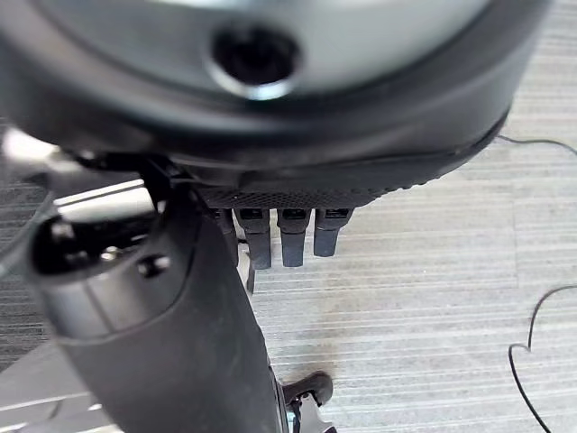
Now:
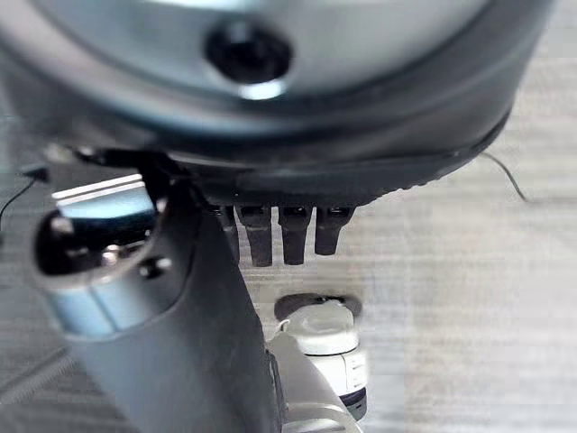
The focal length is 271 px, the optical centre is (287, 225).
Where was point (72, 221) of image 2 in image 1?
on the gripper
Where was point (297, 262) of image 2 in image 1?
on the gripper
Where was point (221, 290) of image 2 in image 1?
on the gripper
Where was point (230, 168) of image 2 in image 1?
on the gripper
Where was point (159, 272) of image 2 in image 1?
on the gripper
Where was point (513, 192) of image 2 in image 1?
hidden
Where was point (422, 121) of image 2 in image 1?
on the gripper
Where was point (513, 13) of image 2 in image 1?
on the gripper
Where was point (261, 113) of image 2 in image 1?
moved
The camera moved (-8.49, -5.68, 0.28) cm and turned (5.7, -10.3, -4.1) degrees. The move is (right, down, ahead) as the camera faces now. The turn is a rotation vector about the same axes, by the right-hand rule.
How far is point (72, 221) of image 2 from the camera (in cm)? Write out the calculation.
In image 1: it moves with the camera, so can't triangulate
Estimated depth ≈ 5.2 cm
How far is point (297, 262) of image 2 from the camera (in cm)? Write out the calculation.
In image 1: it moves with the camera, so can't triangulate
Estimated depth ≈ 20.2 cm
